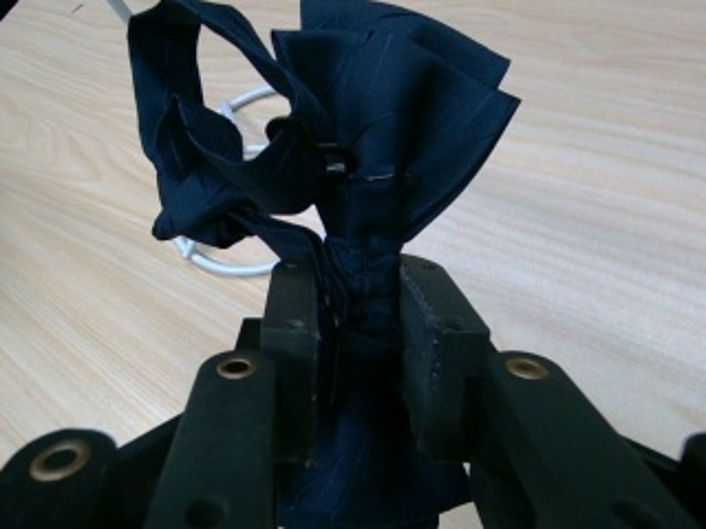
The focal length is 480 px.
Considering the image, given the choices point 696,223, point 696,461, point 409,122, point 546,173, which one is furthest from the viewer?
point 546,173

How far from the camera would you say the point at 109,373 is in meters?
0.265

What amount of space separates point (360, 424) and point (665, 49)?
0.872 ft

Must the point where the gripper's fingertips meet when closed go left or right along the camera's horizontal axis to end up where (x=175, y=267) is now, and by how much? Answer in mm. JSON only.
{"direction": "left", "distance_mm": 106}

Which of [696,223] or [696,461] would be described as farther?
[696,223]

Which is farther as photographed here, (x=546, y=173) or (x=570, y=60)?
(x=570, y=60)

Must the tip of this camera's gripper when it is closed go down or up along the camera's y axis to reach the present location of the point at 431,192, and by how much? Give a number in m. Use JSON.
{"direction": "up", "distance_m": 0.021}

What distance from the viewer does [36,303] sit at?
0.997 feet

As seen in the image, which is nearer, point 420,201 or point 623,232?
point 420,201

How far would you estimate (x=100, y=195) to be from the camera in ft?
1.071

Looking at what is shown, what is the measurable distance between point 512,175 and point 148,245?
0.217m

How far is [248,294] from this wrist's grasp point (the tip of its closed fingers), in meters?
0.158

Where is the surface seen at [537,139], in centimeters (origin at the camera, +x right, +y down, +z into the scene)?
(9.4, -6.4, 25.4)

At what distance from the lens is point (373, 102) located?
9.0 centimetres

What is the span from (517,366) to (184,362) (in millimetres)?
216

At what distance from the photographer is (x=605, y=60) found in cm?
26.2

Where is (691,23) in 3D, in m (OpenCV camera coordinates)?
(0.170, -0.122, 0.257)

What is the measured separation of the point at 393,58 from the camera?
88 mm

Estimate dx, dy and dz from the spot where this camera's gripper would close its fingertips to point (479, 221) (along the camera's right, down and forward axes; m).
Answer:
(0.063, -0.028, 0.131)

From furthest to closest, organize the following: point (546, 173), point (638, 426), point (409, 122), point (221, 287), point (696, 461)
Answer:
point (221, 287) > point (546, 173) > point (638, 426) > point (409, 122) > point (696, 461)

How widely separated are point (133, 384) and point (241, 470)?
237 mm

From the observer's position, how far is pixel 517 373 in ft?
0.242

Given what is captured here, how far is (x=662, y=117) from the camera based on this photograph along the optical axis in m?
0.240

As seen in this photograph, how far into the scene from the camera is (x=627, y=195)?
9.03 inches

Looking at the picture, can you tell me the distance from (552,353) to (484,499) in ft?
0.488

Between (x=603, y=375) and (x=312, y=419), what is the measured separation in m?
0.168

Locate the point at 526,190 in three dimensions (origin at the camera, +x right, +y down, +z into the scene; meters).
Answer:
(0.084, -0.036, 0.244)
